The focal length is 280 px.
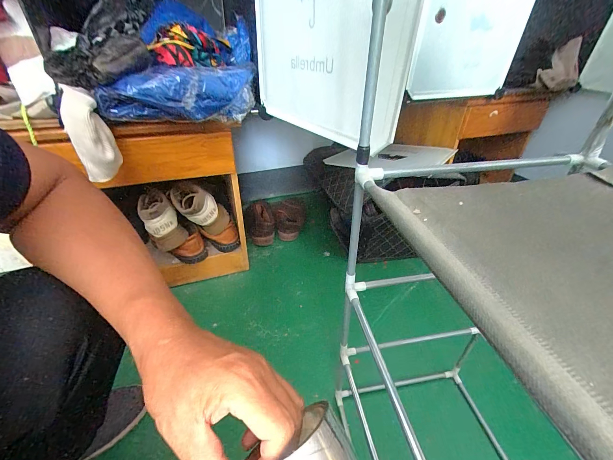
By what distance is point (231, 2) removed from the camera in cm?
72.7

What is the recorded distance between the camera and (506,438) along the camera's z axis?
0.547 m

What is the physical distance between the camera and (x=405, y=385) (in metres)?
0.618

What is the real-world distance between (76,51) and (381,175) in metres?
0.514

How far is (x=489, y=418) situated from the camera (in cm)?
57.5

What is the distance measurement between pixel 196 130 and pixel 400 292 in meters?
0.679

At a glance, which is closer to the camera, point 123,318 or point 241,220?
point 123,318

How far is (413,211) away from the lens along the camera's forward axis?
0.231 metres

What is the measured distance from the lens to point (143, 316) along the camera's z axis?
0.238m

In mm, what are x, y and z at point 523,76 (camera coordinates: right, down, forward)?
(707, -500, 917)

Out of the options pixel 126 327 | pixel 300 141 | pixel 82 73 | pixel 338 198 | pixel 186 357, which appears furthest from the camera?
pixel 300 141

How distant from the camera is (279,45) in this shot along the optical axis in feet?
2.077

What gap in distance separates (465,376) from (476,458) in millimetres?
148

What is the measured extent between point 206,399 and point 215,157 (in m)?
0.564

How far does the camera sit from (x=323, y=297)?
2.720ft

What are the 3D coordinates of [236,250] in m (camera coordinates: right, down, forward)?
(-0.217, 0.063, 0.873)

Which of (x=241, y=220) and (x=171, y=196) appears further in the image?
(x=241, y=220)

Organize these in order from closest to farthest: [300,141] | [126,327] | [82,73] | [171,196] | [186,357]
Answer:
[186,357] < [126,327] < [82,73] < [171,196] < [300,141]

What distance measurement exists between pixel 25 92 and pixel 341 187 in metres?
0.792

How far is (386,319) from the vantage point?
2.587 feet

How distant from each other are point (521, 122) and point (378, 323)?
92.6cm

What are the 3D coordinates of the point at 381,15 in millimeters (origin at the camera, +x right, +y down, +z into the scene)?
(54, -155, 203)

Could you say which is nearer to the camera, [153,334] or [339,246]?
[153,334]
